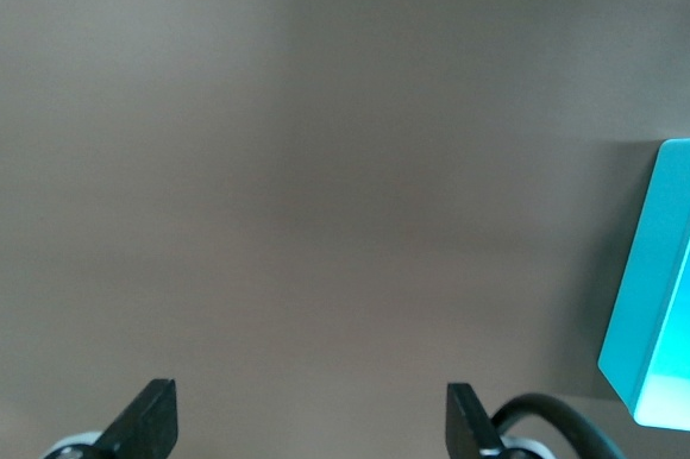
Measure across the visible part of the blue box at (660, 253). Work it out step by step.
Actual size ≈ 30.7 cm
Endpoints: (660, 148), (660, 426)
Size in the image = 426 - 148 = 278 px
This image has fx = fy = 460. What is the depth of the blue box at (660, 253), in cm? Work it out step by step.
Depth = focal length · actual size / size in the image = 460 · 30.7 / 278 = 50.8 cm
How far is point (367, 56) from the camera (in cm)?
51.1
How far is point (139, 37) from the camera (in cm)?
51.1
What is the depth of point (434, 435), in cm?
62.6
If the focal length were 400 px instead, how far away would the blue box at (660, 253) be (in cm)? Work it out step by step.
Depth = focal length · actual size / size in the image = 400 · 30.7 / 278 = 44.2 cm
